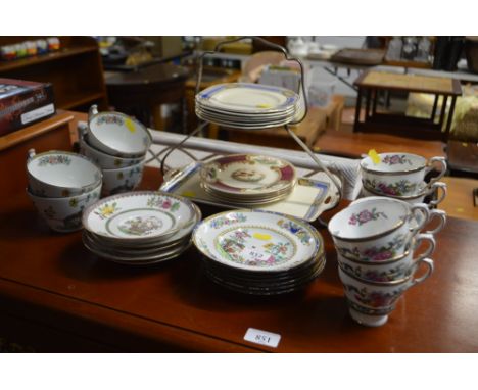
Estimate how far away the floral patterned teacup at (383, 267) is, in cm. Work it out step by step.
Opposite edges: (340, 267), (436, 246)
True size ≈ 14.2 cm
Size in pixels = √((436 − 340)² + (267 − 246)²) = 98 px
Focal length ≈ 490 px
Depth = focal length × true size / size in pixels = 490 × 14.2 / 98 = 71.0 cm
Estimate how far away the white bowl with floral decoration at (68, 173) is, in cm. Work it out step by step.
Opposite edges: (26, 172), (102, 176)
True size ≈ 16.5 cm
Size in pixels = √((102 − 26)² + (176 − 172)²) = 76 px
Depth = focal length × true size / size in pixels = 490 × 16.5 / 76 = 106.4 cm
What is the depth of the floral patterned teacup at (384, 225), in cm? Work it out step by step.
Opposite edges: (329, 220), (427, 220)
True size ≈ 15.0 cm
Size in pixels = 427 − 329 = 98 px
Depth = focal length × true size / size in pixels = 490 × 15.0 / 98 = 75.0 cm
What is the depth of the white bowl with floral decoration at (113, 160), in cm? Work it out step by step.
Opposite edges: (79, 138), (143, 161)
True size ≈ 14.9 cm
Size in pixels = √((143 − 79)² + (161 − 138)²) = 68 px
Depth = focal length × true size / size in pixels = 490 × 14.9 / 68 = 107.4 cm
